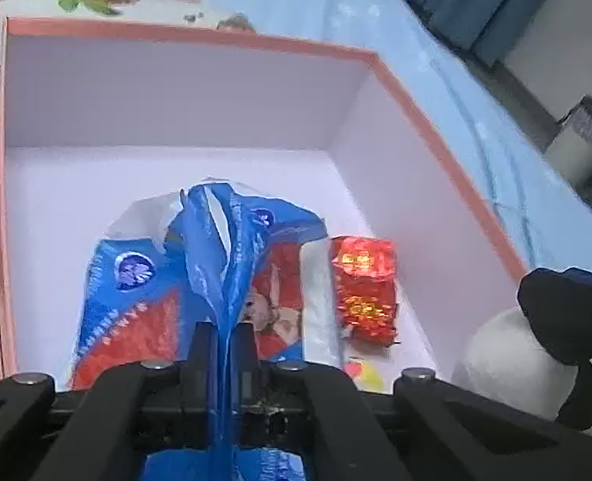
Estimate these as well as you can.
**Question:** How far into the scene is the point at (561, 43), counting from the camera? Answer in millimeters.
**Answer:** 2049

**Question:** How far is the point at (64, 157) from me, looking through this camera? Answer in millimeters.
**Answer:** 420

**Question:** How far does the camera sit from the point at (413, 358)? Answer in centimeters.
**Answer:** 42.9

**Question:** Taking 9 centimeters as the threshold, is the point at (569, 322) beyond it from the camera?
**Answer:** Yes

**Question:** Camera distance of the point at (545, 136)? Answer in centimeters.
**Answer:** 212.4

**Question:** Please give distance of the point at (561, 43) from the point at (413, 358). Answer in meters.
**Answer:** 2.081

